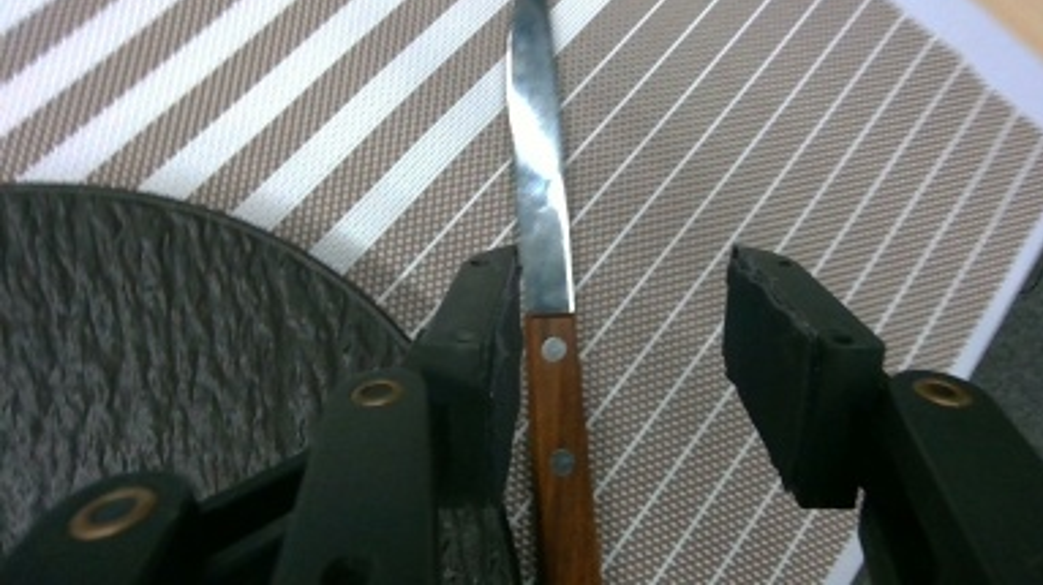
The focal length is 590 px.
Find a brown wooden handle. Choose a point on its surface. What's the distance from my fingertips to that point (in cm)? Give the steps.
Where the fingertips would meet: pixel (623, 292), depth ≈ 11.2 cm
Brown wooden handle: pixel (567, 542), depth ≈ 14.2 cm
Ahead = object depth - fingertip depth = 14.2 - 11.2 = 3.0 cm
Right of the fingertips ≈ -1.1 cm
Down from the fingertips ≈ 6.2 cm
Distance = √(ahead² + right² + down²) = √(3.0² + (-1.1)² + 6.2²) = 7.0 cm
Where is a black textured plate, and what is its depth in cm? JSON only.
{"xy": [186, 333], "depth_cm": 13.5}
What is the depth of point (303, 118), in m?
0.17
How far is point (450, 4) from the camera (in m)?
0.18
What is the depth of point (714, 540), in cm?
15.6
